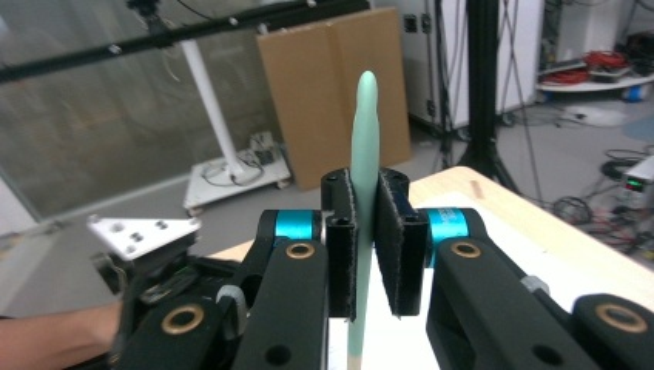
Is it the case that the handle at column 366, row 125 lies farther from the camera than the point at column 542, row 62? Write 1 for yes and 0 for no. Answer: 0
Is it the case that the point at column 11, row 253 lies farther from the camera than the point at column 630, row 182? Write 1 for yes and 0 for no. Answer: 1
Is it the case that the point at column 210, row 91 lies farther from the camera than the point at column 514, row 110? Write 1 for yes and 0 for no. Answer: 0
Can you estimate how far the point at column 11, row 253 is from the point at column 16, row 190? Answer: Approx. 0.43 m.
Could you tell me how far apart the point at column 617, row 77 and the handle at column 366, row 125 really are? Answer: Approx. 2.99 m.
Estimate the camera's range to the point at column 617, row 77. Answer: Approx. 2.24 m.
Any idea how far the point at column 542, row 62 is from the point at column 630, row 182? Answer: Approx. 1.58 m.
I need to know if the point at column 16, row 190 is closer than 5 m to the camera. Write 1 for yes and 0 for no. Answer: 1
